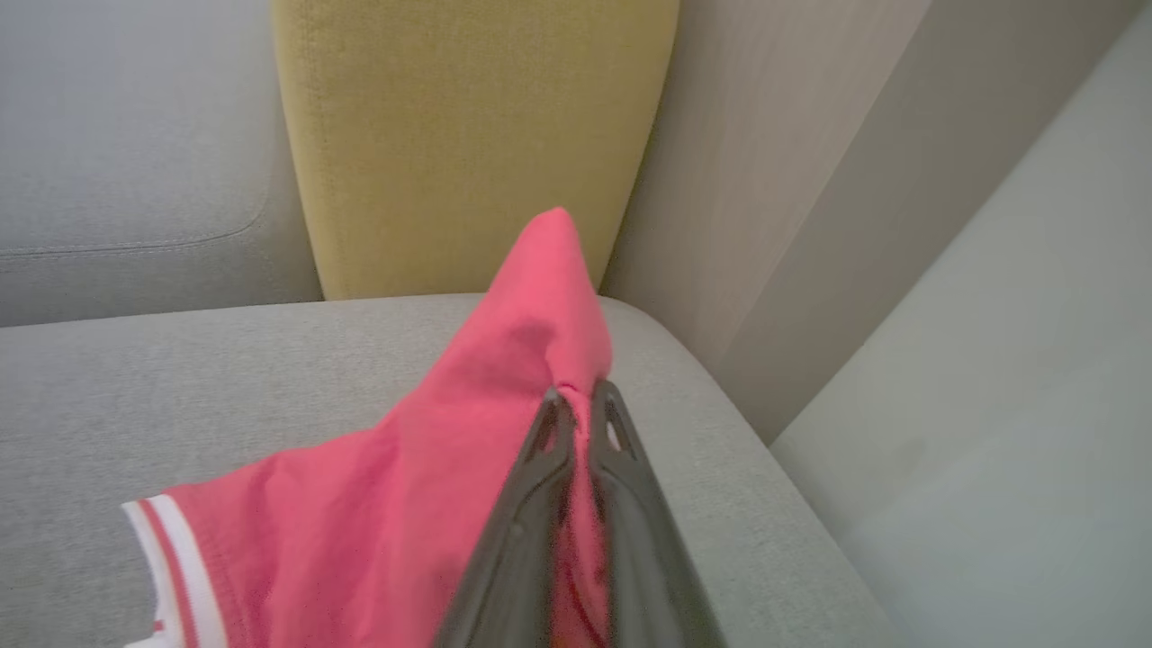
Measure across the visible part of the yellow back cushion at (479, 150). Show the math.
Actual span ≈ 29.9 cm
Opposite edges: (292, 150), (644, 150)
Span in the image = 644 − 292 = 352 px
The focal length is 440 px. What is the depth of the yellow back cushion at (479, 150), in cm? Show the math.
Distance = focal length × actual span ÷ span in the image = 440 × 29.9 ÷ 352 = 37.4 cm
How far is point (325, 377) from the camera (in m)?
0.262
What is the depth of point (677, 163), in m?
0.424
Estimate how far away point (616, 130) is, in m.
0.387
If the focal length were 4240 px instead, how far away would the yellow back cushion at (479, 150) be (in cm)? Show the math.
Distance = focal length × actual span ÷ span in the image = 4240 × 29.9 ÷ 352 = 360.2 cm
